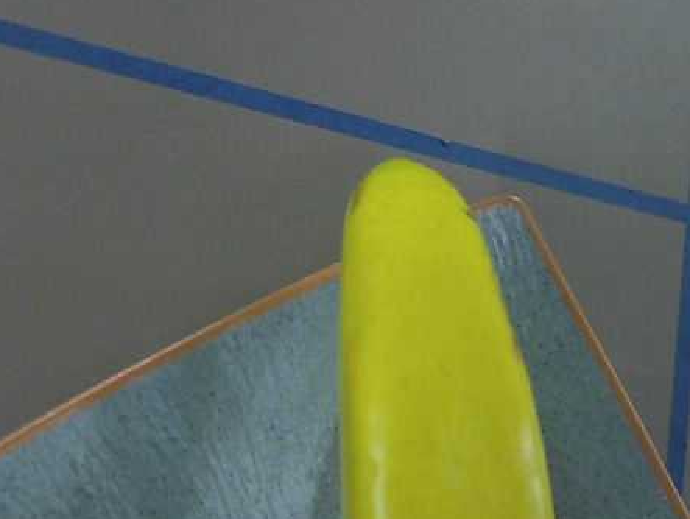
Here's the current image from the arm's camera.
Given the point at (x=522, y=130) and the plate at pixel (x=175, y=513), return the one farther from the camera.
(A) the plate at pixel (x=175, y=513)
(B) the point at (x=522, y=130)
B

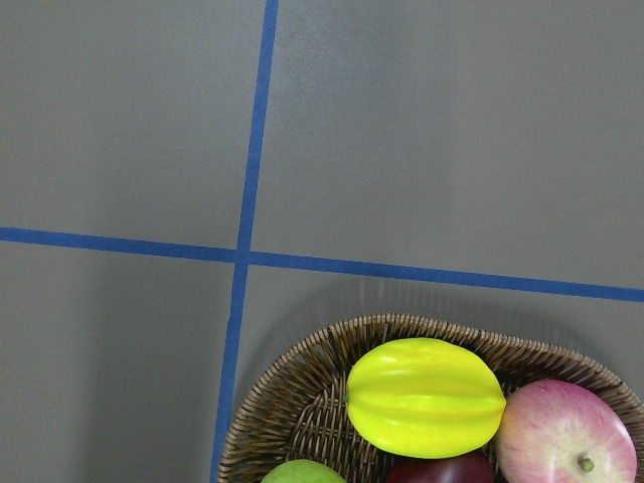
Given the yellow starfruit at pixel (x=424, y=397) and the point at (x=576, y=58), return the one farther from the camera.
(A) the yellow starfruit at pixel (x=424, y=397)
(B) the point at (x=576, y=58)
B

